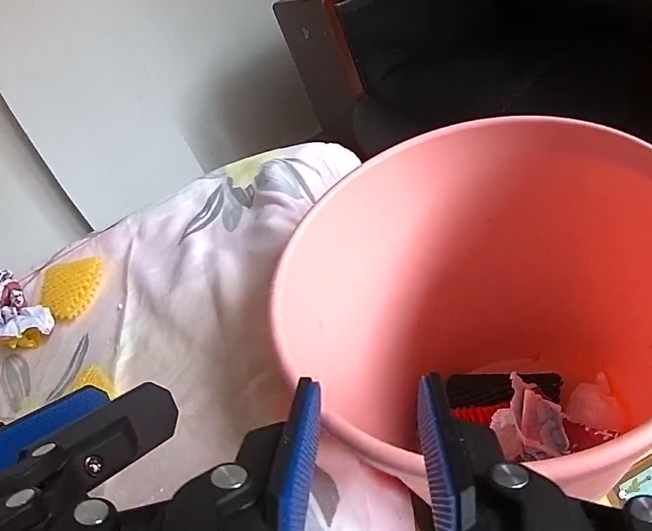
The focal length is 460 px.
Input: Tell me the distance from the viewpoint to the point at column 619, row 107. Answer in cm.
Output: 50.5 cm
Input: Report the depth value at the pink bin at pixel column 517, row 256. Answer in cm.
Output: 31.5 cm
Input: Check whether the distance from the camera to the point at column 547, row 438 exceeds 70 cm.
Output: No
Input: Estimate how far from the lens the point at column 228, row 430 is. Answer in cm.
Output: 22.2 cm
